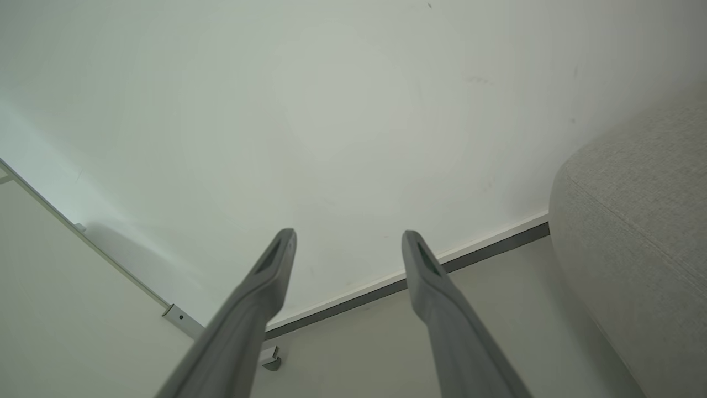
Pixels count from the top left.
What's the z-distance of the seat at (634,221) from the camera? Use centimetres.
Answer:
24.3 centimetres
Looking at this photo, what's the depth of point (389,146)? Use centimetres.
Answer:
61.0 centimetres
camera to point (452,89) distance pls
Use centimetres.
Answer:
53.3 centimetres
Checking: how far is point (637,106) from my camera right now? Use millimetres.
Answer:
499 millimetres
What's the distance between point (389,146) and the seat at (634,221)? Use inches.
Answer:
17.5 inches
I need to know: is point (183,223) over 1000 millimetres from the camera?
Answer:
No
